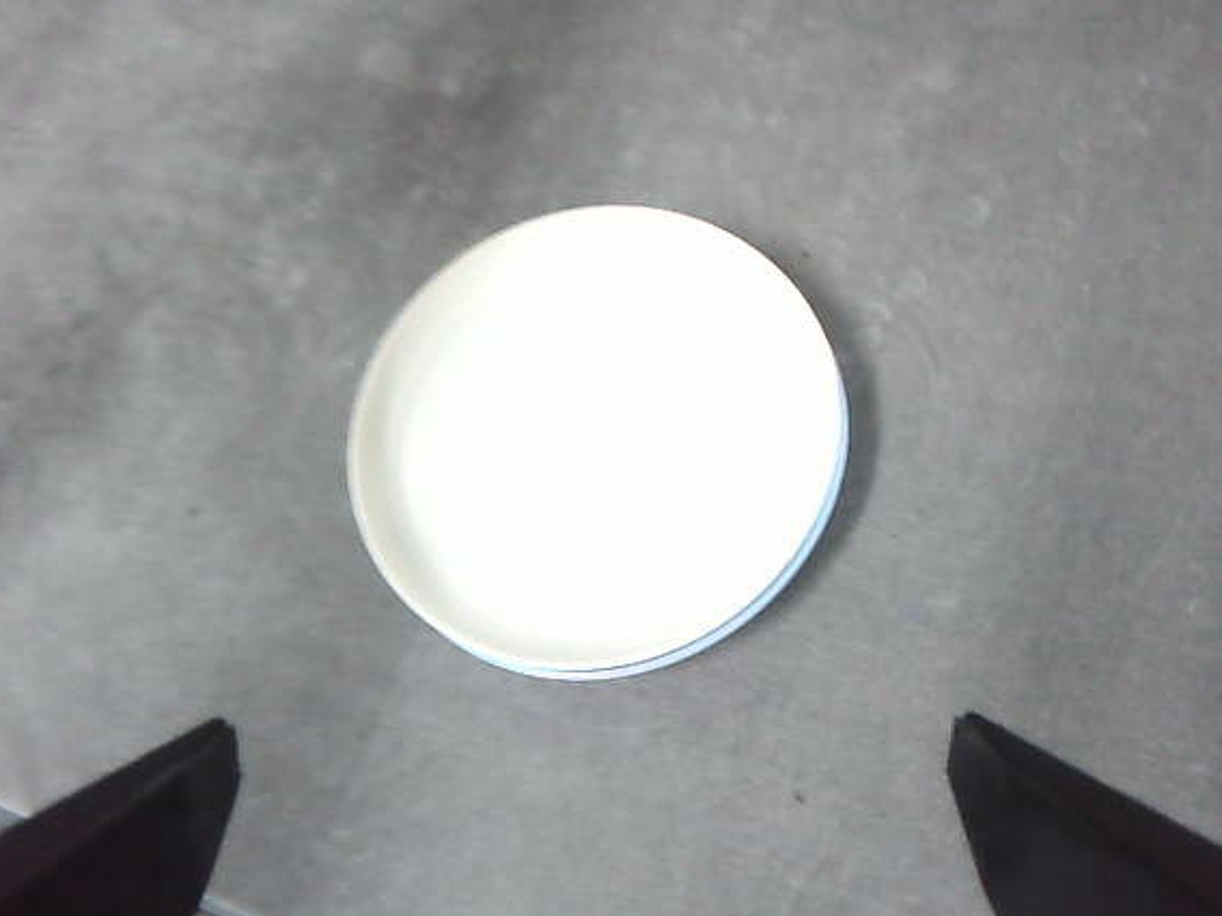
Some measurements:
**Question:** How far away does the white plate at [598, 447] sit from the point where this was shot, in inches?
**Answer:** Estimated at 16.6in.

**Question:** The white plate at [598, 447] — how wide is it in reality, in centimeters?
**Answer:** 20.4cm

